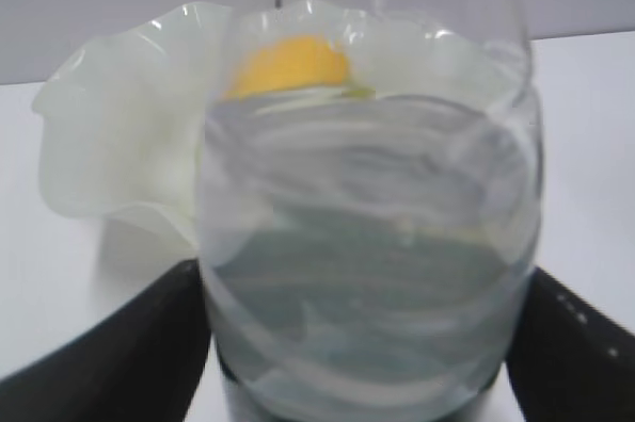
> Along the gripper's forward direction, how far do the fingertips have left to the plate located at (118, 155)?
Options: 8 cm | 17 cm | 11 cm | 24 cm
11 cm
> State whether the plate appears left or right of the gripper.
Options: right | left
left
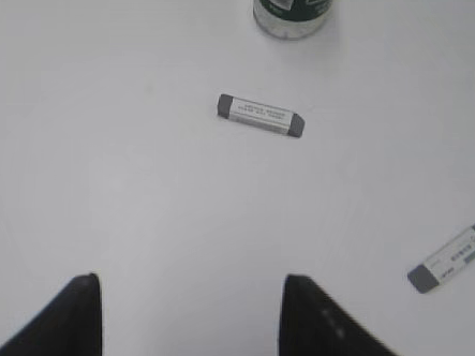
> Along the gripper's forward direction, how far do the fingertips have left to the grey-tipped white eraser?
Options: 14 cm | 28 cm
28 cm
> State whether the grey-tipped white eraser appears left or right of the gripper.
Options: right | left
right
